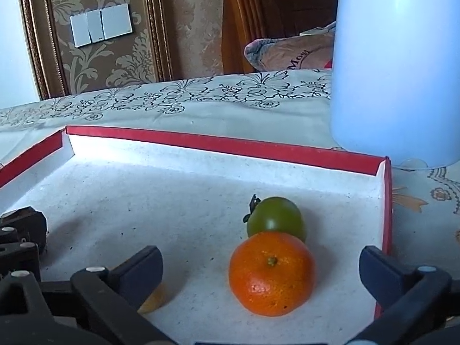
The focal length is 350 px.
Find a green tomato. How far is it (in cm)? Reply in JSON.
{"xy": [276, 217], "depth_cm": 18.8}
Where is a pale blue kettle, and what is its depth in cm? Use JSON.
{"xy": [409, 34], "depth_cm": 24.6}
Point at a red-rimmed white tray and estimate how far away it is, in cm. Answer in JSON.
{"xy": [225, 146], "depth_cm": 27.1}
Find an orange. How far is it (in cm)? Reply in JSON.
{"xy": [271, 274], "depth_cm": 15.3}
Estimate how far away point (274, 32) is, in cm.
114.7
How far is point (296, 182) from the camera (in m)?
0.258
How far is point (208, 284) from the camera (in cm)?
18.8
